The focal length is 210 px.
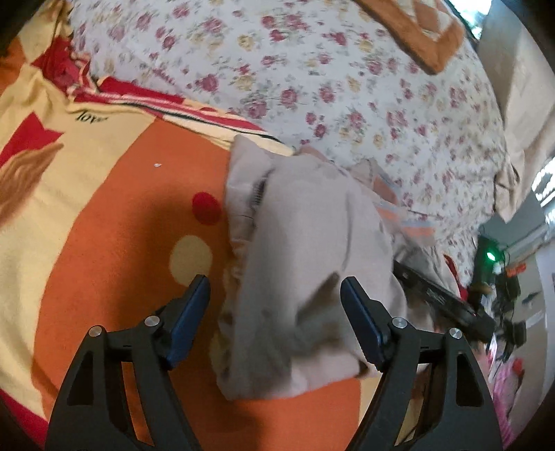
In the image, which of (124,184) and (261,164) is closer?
(124,184)

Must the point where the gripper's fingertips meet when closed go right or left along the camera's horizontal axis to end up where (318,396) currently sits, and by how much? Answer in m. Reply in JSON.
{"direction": "right", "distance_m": 0.035}

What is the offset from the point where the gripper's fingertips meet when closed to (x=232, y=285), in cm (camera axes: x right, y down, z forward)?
(-2.9, 0.5, 1.0)

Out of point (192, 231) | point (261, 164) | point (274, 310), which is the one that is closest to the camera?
point (274, 310)

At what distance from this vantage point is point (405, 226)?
338mm

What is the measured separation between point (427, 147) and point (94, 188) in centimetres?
54.1

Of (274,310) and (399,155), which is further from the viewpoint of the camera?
(399,155)

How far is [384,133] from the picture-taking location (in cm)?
31.0

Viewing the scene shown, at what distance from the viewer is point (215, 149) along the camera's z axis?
0.228 meters

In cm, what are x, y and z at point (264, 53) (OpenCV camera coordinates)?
(-1.4, -23.7, 22.0)

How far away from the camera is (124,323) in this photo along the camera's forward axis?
0.092 metres

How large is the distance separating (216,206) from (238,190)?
23 mm

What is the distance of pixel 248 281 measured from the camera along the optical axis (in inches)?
4.00

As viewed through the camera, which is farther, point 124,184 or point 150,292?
point 124,184

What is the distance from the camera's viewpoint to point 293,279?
0.339 ft

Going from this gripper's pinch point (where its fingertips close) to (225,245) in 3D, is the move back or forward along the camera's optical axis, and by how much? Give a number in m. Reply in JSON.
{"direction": "forward", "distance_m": 0.033}

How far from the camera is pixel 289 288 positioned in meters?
0.101

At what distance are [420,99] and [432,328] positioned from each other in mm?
402

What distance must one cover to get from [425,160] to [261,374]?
1.570 ft

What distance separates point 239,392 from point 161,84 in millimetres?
334

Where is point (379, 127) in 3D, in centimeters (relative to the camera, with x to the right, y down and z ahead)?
(17.8, -16.9, 30.3)

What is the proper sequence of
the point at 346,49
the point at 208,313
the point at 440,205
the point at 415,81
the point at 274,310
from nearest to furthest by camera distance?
the point at 274,310 → the point at 208,313 → the point at 346,49 → the point at 415,81 → the point at 440,205

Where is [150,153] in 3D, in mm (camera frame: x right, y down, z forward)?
(-118, -70, 170)

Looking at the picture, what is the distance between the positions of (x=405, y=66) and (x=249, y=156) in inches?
13.72

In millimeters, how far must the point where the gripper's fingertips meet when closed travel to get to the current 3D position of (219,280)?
41

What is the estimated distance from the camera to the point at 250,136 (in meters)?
0.263

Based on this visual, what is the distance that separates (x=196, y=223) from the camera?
159 mm
